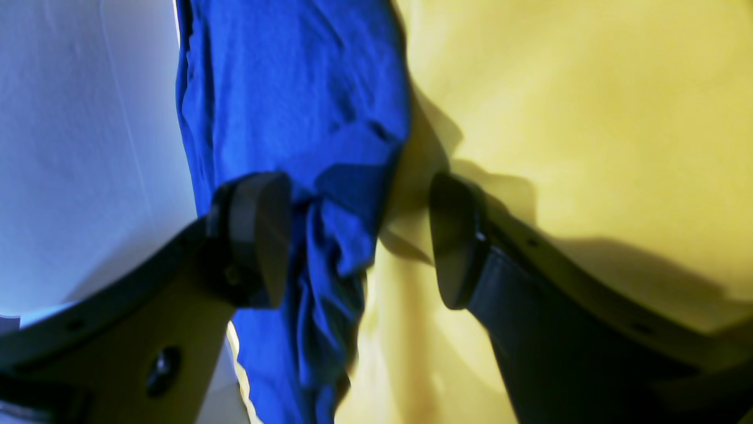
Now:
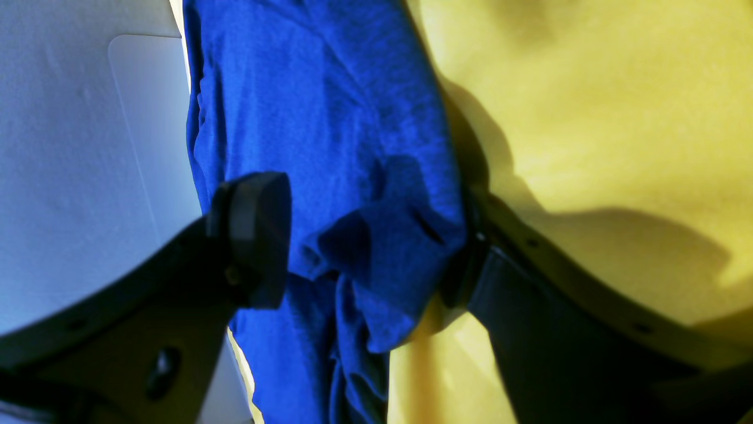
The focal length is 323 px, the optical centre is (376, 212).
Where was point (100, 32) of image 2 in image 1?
out of view
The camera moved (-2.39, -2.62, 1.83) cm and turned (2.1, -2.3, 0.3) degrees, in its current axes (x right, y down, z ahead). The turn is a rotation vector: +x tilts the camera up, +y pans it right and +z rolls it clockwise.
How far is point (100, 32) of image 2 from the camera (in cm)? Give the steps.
Same point in image 1: out of view, so can't triangulate
Estimated depth ≈ 44.1 cm
